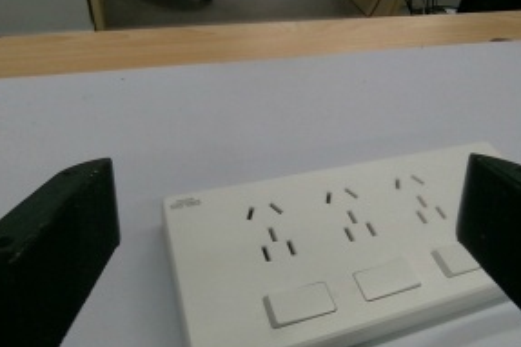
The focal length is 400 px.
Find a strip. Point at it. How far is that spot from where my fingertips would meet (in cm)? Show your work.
Where the fingertips would meet: at (280, 177), depth ≈ 11.4 cm
Strip: at (333, 251), depth ≈ 18.9 cm
Forward = object depth − fingertip depth = 18.9 − 11.4 = 7.5 cm
Right of the fingertips ≈ 3.2 cm
Down from the fingertips ≈ 4.1 cm
Straight-line distance = √(forward² + right² + down²) = √(7.5² + 3.2² + 4.1²) = 9.1 cm
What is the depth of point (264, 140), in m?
0.273
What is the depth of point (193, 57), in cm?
36.8
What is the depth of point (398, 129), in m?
0.296
